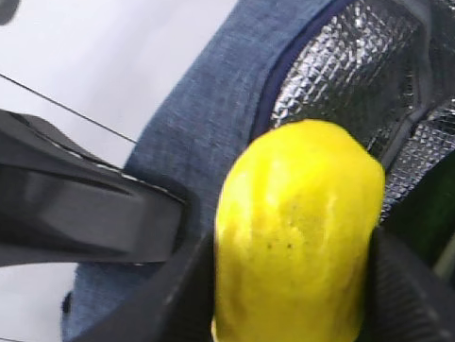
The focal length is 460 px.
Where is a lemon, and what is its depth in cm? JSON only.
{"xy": [295, 251], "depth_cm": 10.3}
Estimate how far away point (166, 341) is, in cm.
8.6
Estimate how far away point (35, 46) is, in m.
0.545
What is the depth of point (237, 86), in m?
0.145
